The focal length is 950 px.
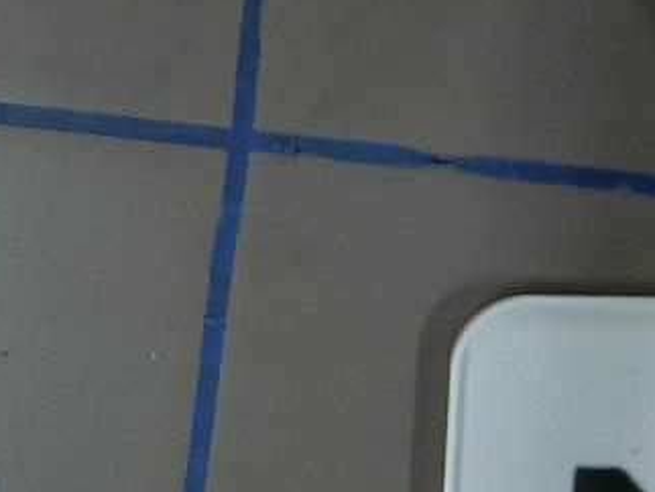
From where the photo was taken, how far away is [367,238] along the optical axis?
431mm

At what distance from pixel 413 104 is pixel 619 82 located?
0.092 metres

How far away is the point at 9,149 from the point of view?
0.400m

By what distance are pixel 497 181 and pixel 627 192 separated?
59 mm

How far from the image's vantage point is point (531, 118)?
43.1cm

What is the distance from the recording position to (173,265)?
420mm

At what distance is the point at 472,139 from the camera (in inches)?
16.88

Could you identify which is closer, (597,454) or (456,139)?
(456,139)

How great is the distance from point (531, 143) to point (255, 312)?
0.144m

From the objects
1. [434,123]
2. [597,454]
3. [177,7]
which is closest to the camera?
[177,7]

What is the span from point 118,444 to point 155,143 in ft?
0.455

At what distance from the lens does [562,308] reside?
0.447m

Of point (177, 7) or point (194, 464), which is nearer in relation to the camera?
point (177, 7)

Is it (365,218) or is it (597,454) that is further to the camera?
(597,454)

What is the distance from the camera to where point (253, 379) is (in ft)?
1.431

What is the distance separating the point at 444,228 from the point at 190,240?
0.374 ft

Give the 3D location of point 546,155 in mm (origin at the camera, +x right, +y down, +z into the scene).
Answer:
(97, -41, 435)

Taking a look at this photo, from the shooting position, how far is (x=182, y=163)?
41.2 cm

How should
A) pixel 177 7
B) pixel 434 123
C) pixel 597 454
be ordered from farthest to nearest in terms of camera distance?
pixel 597 454
pixel 434 123
pixel 177 7

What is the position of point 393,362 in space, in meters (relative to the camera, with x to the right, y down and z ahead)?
(0.029, 0.053, 0.444)

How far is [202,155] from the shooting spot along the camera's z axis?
0.412 m

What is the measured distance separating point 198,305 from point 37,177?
0.301ft

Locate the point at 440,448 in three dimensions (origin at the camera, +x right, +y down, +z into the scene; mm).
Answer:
(51, 92, 456)
